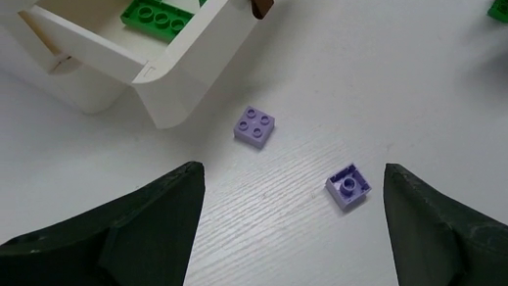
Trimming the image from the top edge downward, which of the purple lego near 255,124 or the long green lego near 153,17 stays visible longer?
the purple lego
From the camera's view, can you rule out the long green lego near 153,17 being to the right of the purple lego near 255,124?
yes
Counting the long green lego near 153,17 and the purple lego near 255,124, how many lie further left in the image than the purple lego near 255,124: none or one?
one
